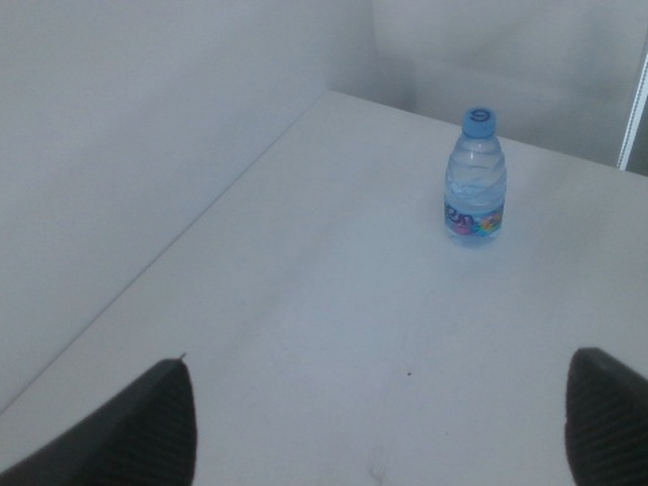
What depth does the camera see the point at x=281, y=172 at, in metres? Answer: That's 0.851 m.
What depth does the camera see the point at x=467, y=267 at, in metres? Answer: That's 0.672 m.
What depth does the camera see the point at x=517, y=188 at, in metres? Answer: That's 0.741 m.
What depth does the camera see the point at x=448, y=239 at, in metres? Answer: That's 0.704 m.
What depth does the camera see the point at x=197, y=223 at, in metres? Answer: That's 0.816 m.
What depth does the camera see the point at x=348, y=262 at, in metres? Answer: That's 0.717 m.
